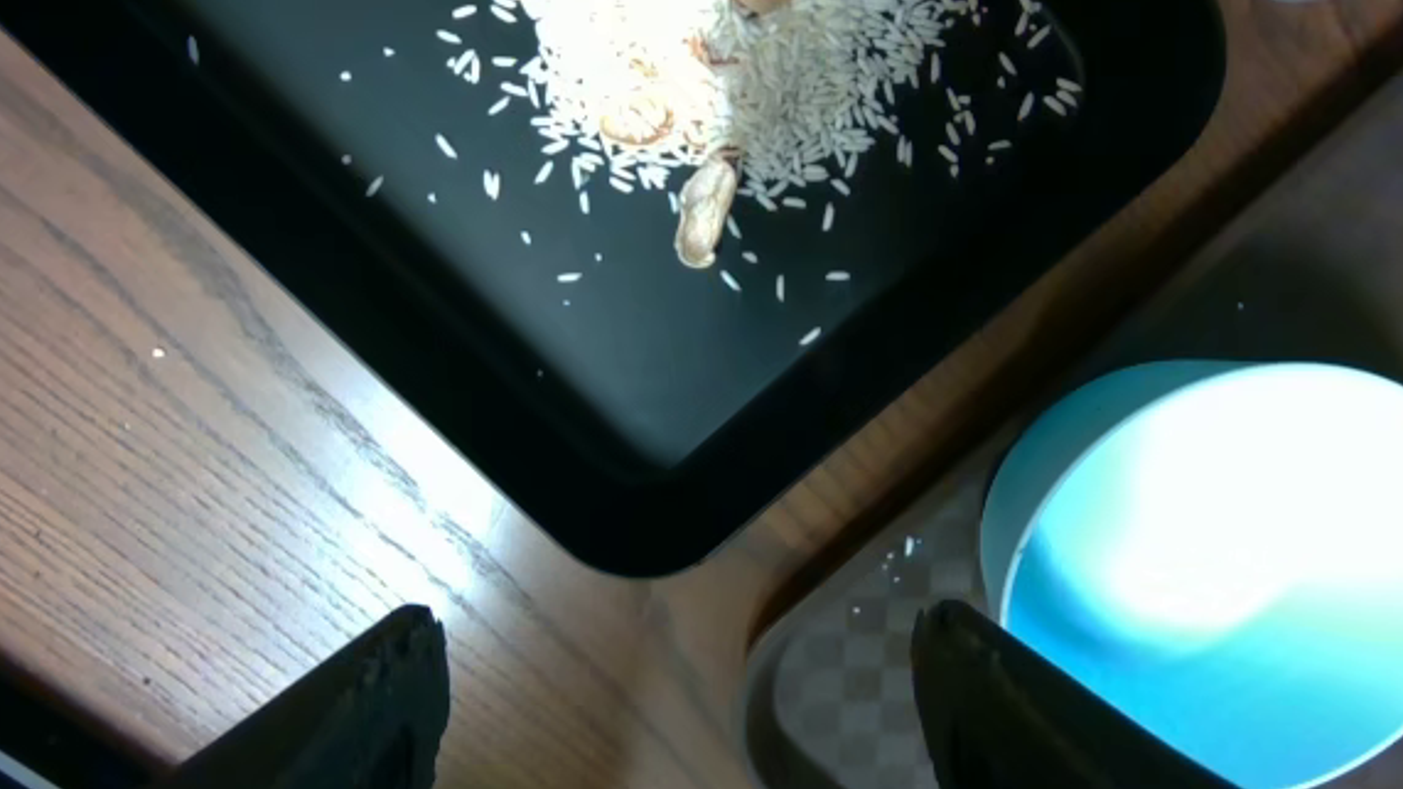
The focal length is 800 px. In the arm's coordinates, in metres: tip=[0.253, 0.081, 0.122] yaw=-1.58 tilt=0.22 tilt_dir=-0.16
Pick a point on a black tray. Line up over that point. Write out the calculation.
Black tray: at (637, 401)
Going straight down, the gripper lands at: (656, 370)
Error right in the picture ≈ -0.006 m
Error up in the picture ≈ -0.009 m
Picture right, in the arm's axes = (cos(yaw), sin(yaw)) = (cos(-1.58), sin(-1.58)) = (-0.009, -1.000)
Picture up, in the arm's axes = (-sin(yaw), cos(yaw)) = (1.000, -0.009)
Move = error right · picture right + error up · picture up = -0.006 · (-0.009, -1.000) + (-0.009) · (1.000, -0.009) = (-0.009, 0.006) m
New position = tip + move = (0.253, 0.081) + (-0.009, 0.006) = (0.244, 0.087) m
Length of the move = √((-0.009)² + 0.006²) = 0.011 m
Lined up to begin with (within 0.02 m)? 0.011 < 0.02, so yes
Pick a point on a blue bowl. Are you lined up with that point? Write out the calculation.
Blue bowl: at (1217, 529)
Going straight down, the gripper lands at: (656, 370)
Error right in the picture ≈ 0.164 m
Error up in the picture ≈ -0.045 m
Picture right, in the arm's axes = (cos(yaw), sin(yaw)) = (cos(-1.58), sin(-1.58)) = (-0.009, -1.000)
Picture up, in the arm's axes = (-sin(yaw), cos(yaw)) = (1.000, -0.009)
Move = error right · picture right + error up · picture up = 0.164 · (-0.009, -1.000) + (-0.045) · (1.000, -0.009) = (-0.046, -0.164) m
New position = tip + move = (0.253, 0.081) + (-0.046, -0.164) = (0.207, -0.083) m
Length of the move = √((-0.046)² + (-0.164)²) = 0.170 m
Lined up (within 0.02 m)? 0.170 ≥ 0.02, so no
